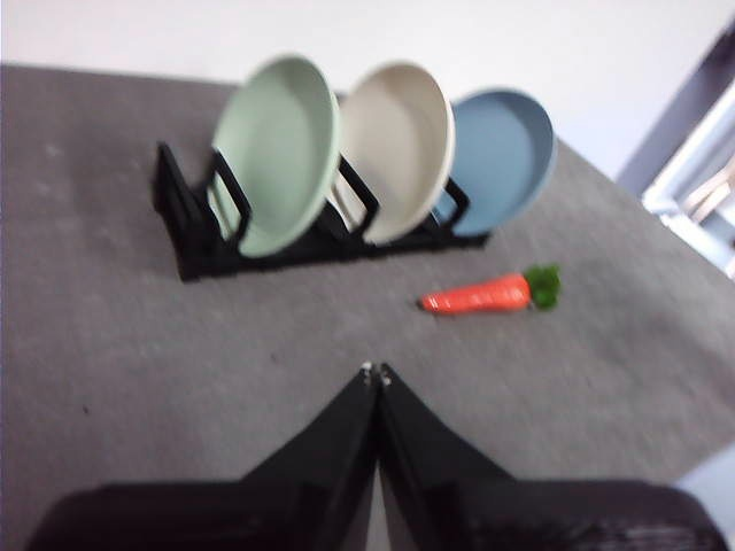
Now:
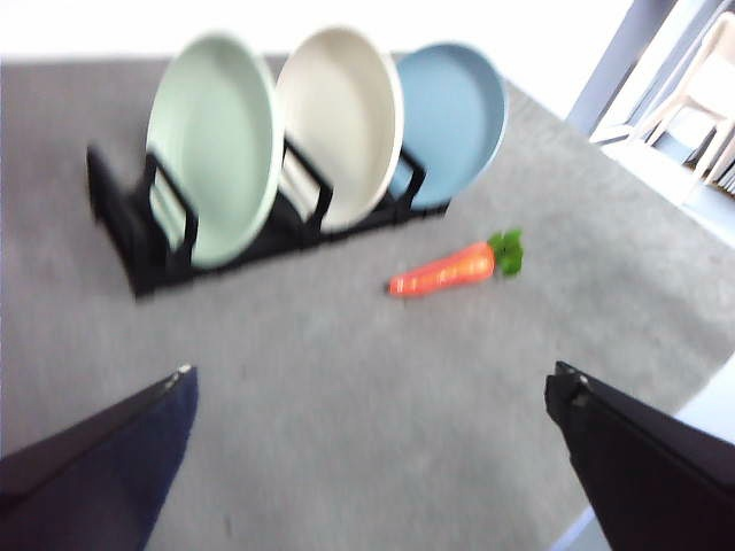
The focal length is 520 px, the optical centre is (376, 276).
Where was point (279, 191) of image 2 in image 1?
[327, 203]
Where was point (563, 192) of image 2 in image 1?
[603, 241]
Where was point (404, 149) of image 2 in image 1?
[451, 182]
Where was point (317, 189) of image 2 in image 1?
[363, 207]
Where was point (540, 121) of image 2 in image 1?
[584, 176]
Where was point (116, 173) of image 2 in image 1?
[180, 171]
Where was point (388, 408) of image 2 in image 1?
hidden
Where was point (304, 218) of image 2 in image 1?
[349, 228]
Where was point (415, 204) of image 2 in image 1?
[455, 231]
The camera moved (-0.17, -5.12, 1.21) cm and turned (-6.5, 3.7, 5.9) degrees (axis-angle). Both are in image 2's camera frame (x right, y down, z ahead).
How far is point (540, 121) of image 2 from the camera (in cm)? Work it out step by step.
In image 1: (584, 176)
Lens distortion: small
Corrected for the turn = (584, 176) rotated by (6.5, -3.7, -5.9) degrees = (537, 97)
Disparity in y = 97 - 121 = -24 px
Pixels from centre = 97 - 276 = -179 px
Depth = (focal length × move down - pixels from centre × move ahead) / disparity = (520 × (-5.12) - (-179) × 1.21) / (-24) = (-2662.4 - (-216.59)) / (-24) = -2445.81 / (-24) = 101.9 cm
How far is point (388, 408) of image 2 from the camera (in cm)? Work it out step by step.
In image 1: hidden, so can't triangulate
Estimated depth ≈ 46.5 cm
